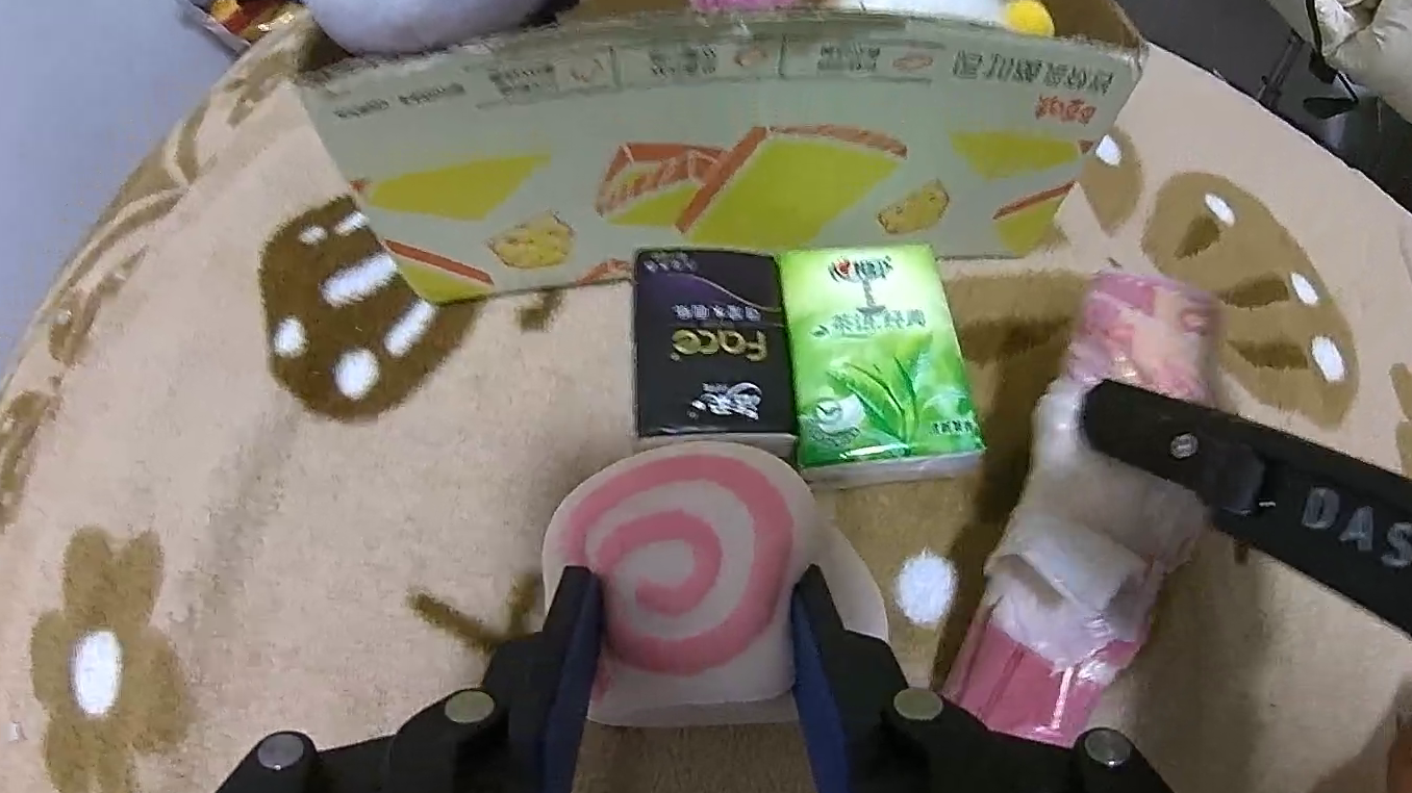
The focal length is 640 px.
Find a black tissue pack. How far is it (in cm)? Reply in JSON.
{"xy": [712, 346], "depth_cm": 18.3}
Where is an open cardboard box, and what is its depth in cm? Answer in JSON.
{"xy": [723, 148], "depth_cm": 16.8}
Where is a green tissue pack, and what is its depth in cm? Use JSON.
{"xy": [874, 366], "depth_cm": 17.7}
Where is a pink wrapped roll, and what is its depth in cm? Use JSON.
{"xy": [1108, 470], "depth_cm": 13.9}
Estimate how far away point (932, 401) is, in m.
0.171
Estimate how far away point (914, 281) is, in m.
0.188
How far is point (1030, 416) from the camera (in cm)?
20.3
